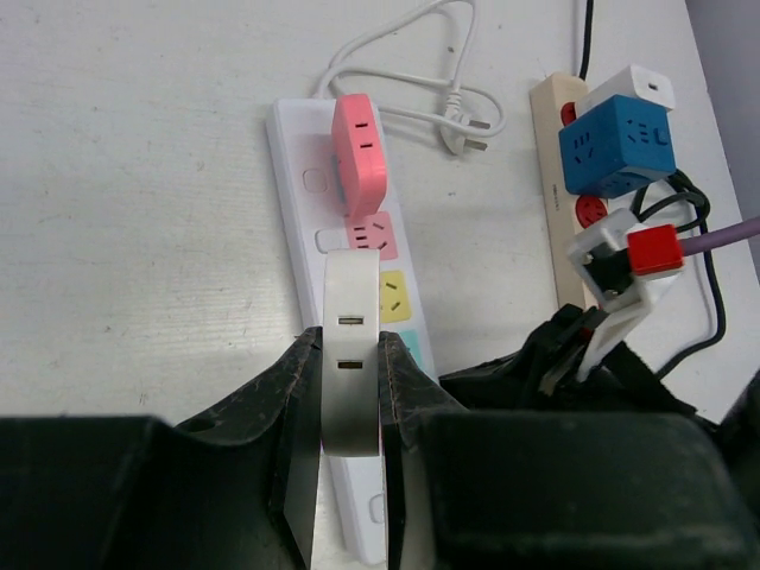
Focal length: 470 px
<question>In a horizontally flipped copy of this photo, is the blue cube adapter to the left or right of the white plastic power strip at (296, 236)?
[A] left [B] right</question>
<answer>A</answer>
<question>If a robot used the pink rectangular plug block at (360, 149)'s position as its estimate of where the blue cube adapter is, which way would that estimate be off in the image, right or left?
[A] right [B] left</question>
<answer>B</answer>
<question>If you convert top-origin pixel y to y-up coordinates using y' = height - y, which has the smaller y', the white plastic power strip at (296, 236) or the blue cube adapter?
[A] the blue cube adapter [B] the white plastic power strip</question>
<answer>B</answer>
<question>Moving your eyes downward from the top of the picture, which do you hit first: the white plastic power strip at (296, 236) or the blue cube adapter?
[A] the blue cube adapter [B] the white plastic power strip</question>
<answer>A</answer>
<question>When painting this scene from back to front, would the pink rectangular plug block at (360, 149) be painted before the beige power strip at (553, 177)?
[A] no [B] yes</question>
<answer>A</answer>
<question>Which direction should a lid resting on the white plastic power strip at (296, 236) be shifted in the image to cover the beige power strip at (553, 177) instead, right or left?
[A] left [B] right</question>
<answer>B</answer>
